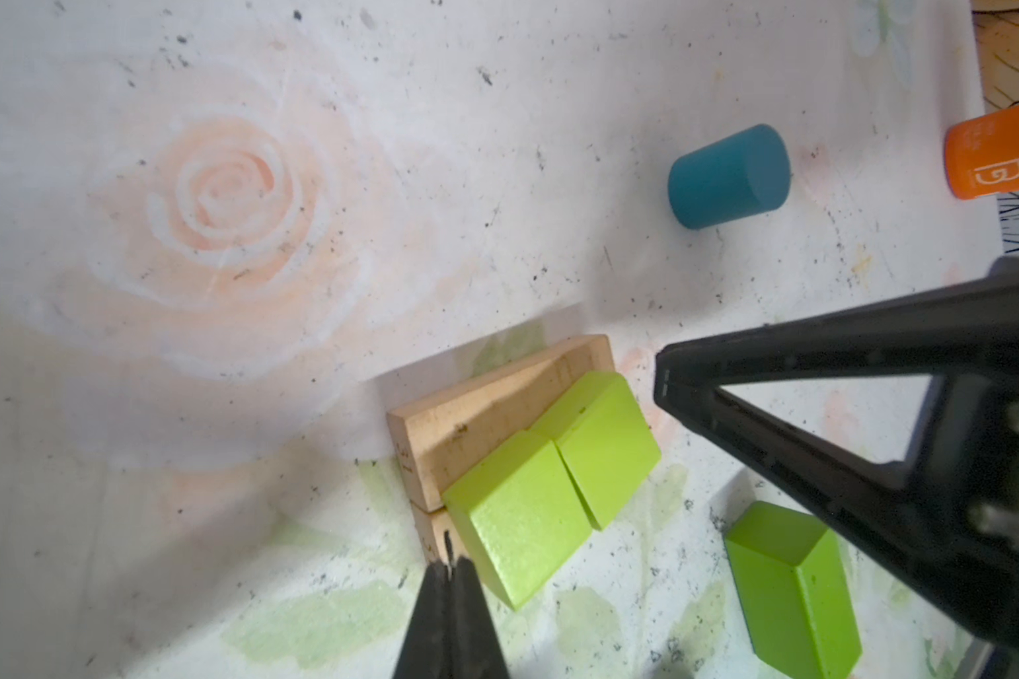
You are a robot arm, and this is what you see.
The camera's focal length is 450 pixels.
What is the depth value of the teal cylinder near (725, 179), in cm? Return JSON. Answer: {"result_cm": 16.3}
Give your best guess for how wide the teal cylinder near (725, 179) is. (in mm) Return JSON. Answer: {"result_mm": 28}
